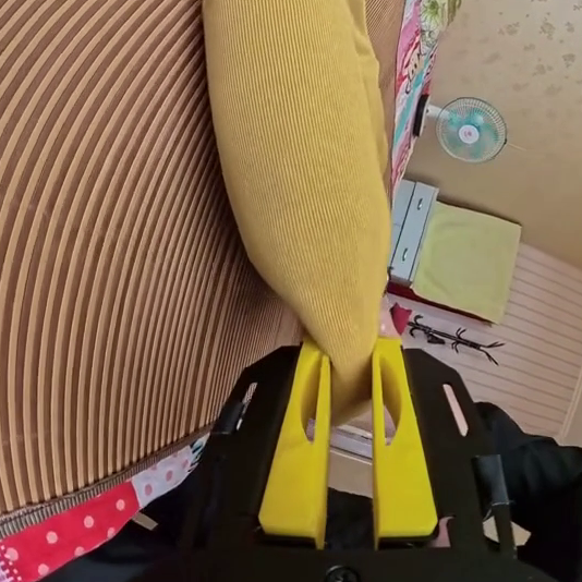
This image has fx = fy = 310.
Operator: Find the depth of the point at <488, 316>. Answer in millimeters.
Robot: 2273 millimeters.
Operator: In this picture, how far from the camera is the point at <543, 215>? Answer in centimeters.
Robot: 198.4 centimeters.
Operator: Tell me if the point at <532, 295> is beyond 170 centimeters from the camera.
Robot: Yep.
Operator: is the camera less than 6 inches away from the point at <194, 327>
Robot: Nope.
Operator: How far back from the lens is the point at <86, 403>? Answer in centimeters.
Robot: 15.6 centimeters.
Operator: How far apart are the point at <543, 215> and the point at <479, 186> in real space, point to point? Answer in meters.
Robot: 0.635 meters.
